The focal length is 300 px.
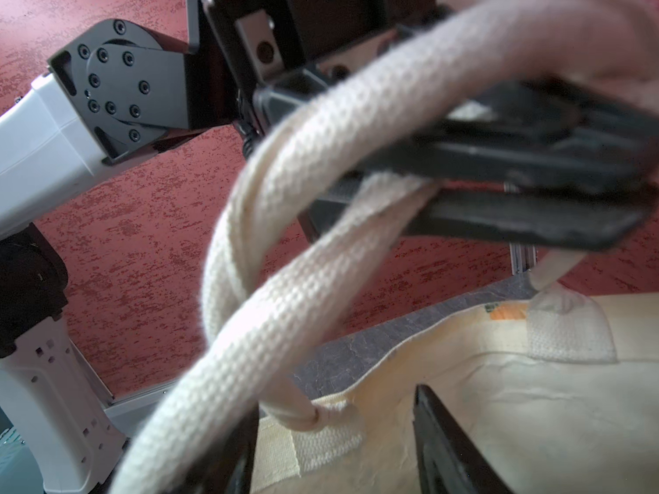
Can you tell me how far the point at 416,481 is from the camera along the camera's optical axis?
19.7cm

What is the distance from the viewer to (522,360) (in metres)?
0.187

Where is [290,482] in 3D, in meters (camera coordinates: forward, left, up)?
(0.180, 0.023, -0.131)

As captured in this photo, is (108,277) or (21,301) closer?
(21,301)

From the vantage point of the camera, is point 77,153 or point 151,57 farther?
point 77,153

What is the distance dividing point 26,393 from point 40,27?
0.521 meters

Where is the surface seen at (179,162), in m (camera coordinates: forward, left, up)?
(0.542, 0.275, 0.147)

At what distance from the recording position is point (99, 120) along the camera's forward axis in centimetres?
16.0

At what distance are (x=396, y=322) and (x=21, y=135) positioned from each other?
59.8 cm

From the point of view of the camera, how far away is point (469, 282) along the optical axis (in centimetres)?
69.5

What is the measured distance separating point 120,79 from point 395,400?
0.764 ft

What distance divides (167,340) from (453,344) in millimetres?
664

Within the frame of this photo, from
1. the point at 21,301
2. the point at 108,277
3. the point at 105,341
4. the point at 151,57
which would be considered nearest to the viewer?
the point at 151,57

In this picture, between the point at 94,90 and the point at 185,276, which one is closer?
the point at 94,90

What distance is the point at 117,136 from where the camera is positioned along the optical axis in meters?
0.164

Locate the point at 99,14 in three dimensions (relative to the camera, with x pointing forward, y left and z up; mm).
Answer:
(457, 364, 346)

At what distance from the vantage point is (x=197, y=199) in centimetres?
56.8

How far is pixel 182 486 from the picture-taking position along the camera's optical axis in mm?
63

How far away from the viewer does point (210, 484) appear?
6.6 centimetres

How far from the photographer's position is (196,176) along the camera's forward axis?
21.77 inches

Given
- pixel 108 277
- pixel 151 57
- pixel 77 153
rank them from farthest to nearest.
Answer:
pixel 108 277 → pixel 77 153 → pixel 151 57

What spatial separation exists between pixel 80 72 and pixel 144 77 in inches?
1.28

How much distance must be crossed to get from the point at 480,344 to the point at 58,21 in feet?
2.321
